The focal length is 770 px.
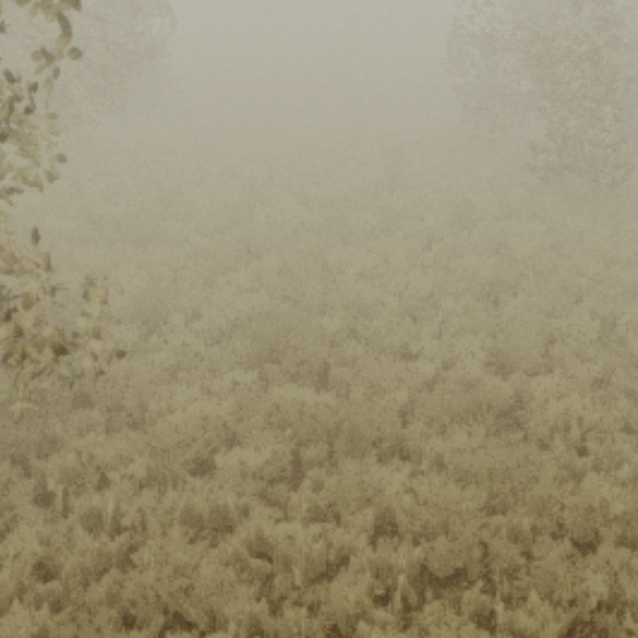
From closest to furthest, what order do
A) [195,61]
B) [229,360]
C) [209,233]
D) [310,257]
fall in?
1. [229,360]
2. [310,257]
3. [209,233]
4. [195,61]

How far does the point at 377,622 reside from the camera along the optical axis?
639cm

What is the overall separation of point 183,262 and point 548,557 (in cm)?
817

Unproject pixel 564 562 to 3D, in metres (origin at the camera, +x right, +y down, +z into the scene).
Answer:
(2.05, 1.94, 6.42)

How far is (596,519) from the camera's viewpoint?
6.92m

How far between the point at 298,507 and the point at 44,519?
2.29m

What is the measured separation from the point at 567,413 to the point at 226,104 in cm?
1957

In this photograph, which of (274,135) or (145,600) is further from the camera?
(274,135)

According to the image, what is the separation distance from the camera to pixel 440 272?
1243 cm

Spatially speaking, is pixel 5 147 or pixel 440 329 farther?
pixel 5 147

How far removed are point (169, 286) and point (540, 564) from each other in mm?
6996

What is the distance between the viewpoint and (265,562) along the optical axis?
6.90 meters

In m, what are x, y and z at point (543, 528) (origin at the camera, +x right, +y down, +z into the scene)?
(2.10, 1.88, 7.20)

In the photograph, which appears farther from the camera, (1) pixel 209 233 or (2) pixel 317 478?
(1) pixel 209 233

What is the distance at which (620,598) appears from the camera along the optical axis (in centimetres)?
618

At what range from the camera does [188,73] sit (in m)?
31.2

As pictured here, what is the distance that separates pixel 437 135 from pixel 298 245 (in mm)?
9478

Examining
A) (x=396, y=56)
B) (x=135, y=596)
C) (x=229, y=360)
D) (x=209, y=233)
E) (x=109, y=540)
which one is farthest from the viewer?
(x=396, y=56)

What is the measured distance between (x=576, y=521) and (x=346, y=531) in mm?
2075

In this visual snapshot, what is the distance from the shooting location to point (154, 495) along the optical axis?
293 inches

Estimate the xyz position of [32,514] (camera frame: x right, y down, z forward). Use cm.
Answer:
(-244, 162, 741)

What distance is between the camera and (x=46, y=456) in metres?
8.71
